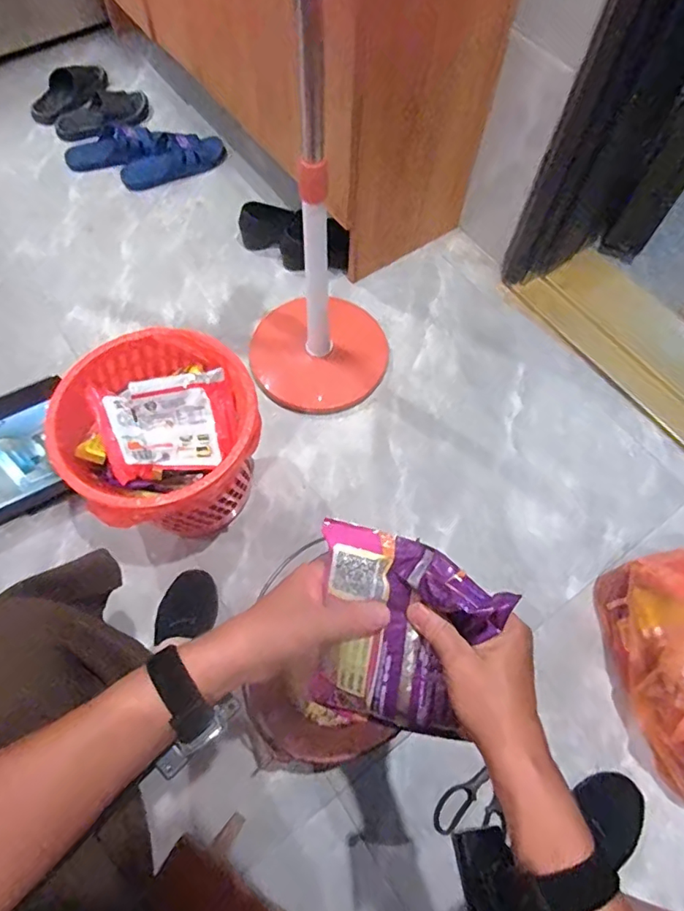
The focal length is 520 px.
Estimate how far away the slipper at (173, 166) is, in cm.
134.7
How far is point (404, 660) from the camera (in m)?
0.388
